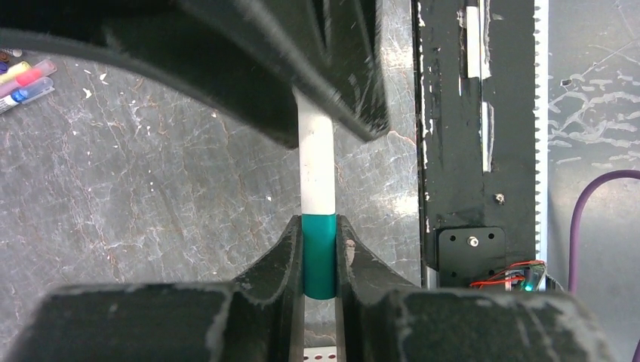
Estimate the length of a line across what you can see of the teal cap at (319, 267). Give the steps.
Actual size ≈ 3.0 cm
Opposite edges: (319, 215), (319, 299)
Apparent size = 299 − 215 = 84 px
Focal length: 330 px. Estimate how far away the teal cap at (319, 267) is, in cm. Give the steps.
Distance from the camera = focal length × actual size / apparent size = 330 × 3.0 / 84 = 11.8 cm
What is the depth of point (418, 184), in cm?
34.8
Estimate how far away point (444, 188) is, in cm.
34.5
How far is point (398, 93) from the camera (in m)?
0.338
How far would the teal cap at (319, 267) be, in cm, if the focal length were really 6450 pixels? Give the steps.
Distance from the camera = focal length × actual size / apparent size = 6450 × 3.0 / 84 = 230.4 cm
